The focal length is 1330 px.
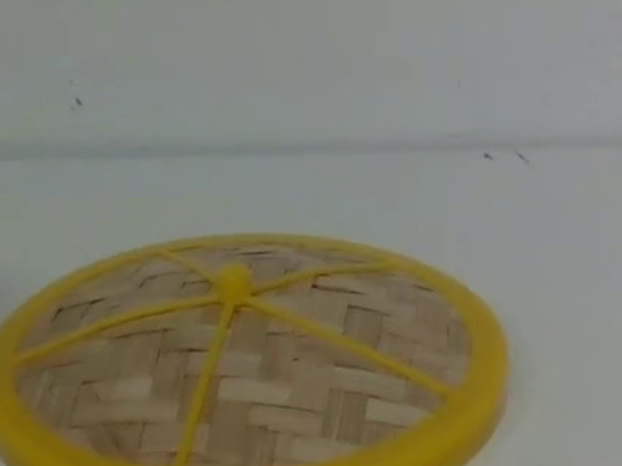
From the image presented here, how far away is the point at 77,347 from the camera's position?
0.550 m

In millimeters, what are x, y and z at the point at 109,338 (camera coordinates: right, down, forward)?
(-83, 44, 549)

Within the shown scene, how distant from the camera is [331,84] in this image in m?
0.792

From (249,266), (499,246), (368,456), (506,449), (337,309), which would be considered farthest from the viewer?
(499,246)

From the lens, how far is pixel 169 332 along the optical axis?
54.4cm

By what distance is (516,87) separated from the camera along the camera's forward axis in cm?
78.5

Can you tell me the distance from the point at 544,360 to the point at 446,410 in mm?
84

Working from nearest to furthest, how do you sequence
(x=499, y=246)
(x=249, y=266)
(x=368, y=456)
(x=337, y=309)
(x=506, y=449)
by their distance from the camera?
(x=368, y=456), (x=506, y=449), (x=337, y=309), (x=249, y=266), (x=499, y=246)

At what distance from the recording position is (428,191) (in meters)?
0.746

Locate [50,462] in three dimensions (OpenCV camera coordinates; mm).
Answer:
(-98, 86, 492)

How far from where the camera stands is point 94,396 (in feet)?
1.704

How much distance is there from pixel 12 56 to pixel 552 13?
31.0 centimetres

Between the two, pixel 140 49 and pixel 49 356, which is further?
pixel 140 49

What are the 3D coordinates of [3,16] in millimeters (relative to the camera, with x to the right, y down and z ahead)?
(-182, -129, 793)

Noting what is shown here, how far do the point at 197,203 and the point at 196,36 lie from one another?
0.107 metres

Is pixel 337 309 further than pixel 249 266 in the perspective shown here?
No

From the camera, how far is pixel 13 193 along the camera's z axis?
2.528 ft

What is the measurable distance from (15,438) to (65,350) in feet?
0.183

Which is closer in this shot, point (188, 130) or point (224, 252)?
point (224, 252)

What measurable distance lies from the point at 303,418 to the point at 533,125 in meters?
0.344

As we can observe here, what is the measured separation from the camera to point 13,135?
82.4cm

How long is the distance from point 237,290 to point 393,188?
0.210 m

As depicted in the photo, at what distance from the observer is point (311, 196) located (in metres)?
0.745
